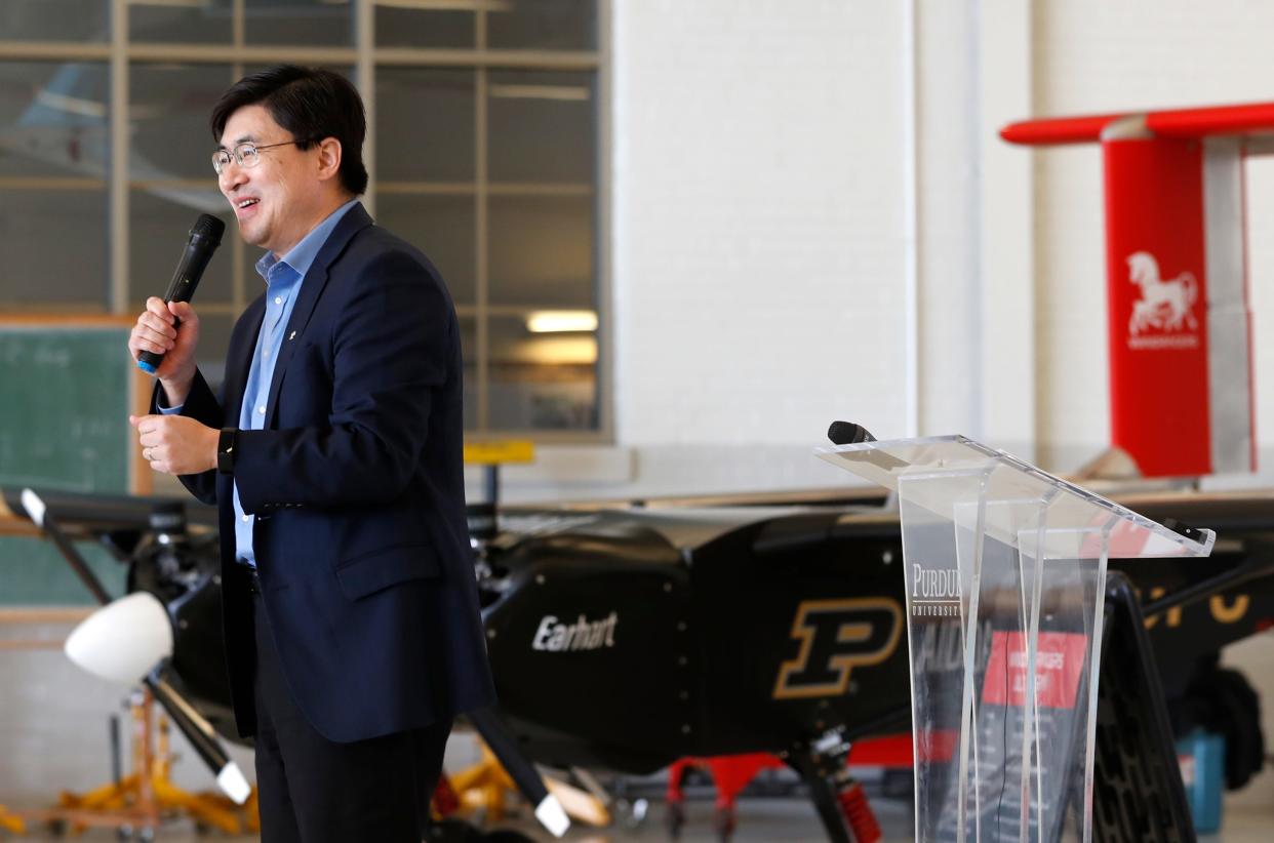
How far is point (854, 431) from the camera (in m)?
7.227
